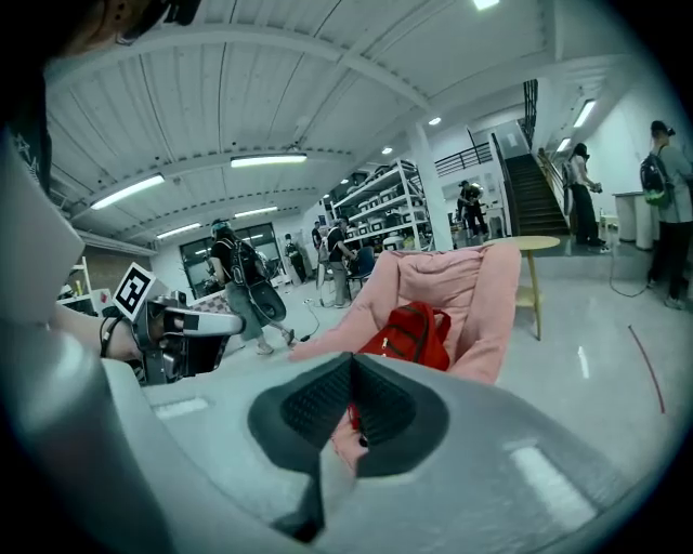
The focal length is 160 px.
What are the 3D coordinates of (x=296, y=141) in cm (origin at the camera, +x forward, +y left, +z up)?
(230.5, 93.5, 230.6)

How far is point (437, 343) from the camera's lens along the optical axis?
1.480 feet

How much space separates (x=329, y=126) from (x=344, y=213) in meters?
1.94

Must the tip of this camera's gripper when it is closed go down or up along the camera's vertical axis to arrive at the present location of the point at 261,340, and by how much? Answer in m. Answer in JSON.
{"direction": "down", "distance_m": 0.743}

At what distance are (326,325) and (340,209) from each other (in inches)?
107.97

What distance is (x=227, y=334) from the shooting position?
6.55 inches

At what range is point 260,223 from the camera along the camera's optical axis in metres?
4.50

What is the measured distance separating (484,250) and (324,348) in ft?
2.38

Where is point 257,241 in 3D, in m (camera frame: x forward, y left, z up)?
(4.507, 2.799, 0.977)

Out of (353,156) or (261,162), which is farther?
(353,156)

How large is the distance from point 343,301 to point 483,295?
2530mm

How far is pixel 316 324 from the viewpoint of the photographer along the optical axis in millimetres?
2338

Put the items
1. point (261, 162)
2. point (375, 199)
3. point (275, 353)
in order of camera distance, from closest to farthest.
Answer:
point (275, 353) → point (261, 162) → point (375, 199)

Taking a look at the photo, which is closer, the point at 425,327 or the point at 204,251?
the point at 425,327

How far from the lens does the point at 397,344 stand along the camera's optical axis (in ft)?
1.84

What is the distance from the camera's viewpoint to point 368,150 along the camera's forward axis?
116.34 inches

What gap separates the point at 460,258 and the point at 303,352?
0.72 meters

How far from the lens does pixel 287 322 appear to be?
2577 mm

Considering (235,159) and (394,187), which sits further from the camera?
(394,187)

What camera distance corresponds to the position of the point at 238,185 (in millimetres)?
3017

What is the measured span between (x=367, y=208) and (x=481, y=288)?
303.2 cm

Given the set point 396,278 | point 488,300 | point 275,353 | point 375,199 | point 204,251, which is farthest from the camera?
point 204,251

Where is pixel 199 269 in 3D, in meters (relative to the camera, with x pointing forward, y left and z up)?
(3.662, 4.229, 0.119)

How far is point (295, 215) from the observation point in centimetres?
494.4

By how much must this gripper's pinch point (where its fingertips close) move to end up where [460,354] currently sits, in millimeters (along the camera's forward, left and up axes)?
(326, -358, -202)

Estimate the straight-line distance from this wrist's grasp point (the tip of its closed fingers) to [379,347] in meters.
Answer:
0.56

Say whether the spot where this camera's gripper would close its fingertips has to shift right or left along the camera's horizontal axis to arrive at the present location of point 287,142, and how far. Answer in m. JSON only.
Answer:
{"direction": "left", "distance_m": 1.070}
